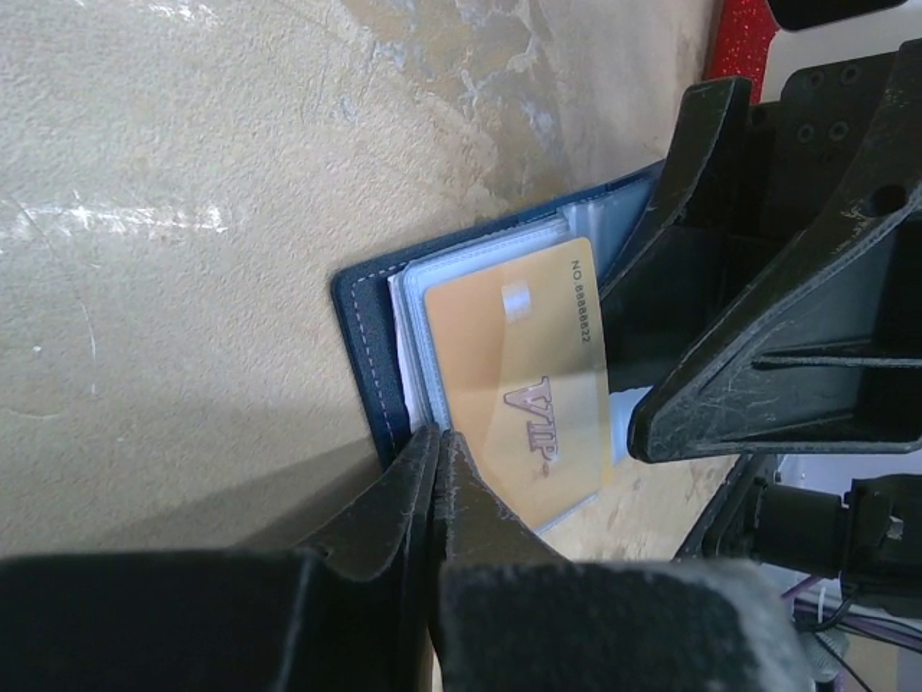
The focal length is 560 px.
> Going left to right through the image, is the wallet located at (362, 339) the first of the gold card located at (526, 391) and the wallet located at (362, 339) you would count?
yes
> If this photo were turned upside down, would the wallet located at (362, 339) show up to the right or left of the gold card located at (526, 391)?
right
